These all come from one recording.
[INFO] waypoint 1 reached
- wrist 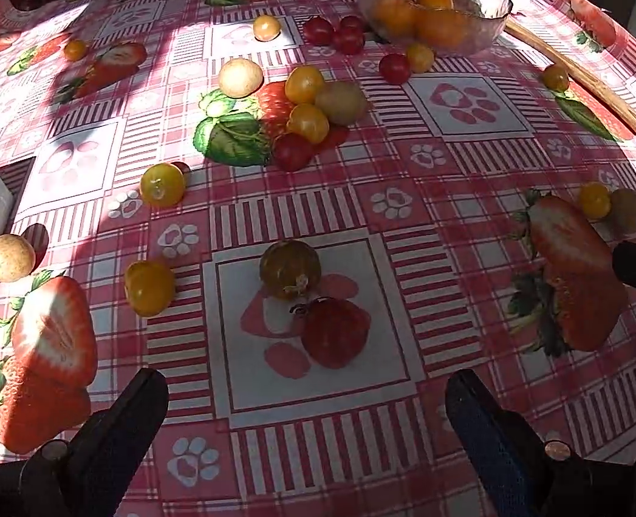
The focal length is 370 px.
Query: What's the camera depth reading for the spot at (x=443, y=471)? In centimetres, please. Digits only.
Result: 10.9
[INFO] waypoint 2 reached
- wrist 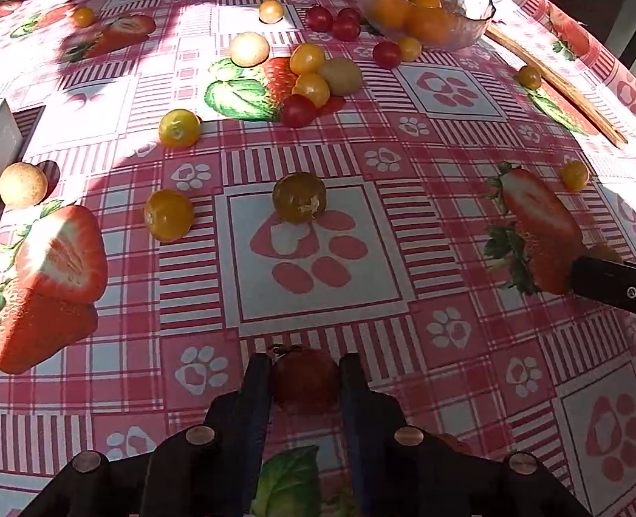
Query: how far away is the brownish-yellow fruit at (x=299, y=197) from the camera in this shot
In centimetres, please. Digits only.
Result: 14.7
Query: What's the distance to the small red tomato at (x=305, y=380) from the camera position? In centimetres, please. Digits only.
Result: 11.2
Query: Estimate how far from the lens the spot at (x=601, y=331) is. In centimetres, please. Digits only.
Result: 15.1
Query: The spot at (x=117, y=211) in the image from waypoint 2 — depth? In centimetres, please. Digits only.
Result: 15.5
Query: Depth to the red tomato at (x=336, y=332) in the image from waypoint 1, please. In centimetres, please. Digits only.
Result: 11.9
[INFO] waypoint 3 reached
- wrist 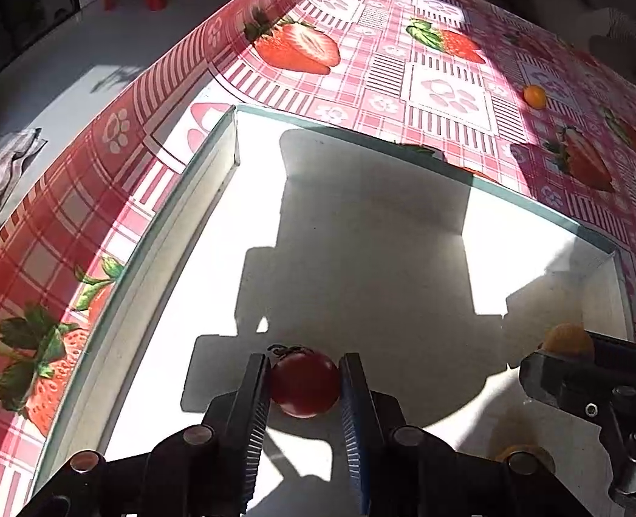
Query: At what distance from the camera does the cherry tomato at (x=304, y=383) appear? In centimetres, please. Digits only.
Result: 11.1
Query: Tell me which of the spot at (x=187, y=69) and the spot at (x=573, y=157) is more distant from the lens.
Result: spot at (x=573, y=157)
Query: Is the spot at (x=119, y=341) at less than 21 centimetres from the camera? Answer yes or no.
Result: Yes
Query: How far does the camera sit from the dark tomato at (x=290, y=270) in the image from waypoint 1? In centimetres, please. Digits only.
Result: 13.0
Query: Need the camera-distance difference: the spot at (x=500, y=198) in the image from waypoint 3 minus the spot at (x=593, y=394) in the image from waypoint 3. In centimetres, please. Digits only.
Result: 6.7
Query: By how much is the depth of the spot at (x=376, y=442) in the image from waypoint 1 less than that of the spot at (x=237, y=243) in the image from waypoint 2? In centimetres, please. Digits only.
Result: 3.8
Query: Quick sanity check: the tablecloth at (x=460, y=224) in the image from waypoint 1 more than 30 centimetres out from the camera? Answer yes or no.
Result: No
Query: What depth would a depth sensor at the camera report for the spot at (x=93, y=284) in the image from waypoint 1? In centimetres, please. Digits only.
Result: 14.5
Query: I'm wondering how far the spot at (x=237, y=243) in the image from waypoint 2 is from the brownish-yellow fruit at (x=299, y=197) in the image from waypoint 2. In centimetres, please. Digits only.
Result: 3.2
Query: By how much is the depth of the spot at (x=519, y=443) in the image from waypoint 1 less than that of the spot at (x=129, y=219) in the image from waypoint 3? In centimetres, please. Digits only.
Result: 7.4
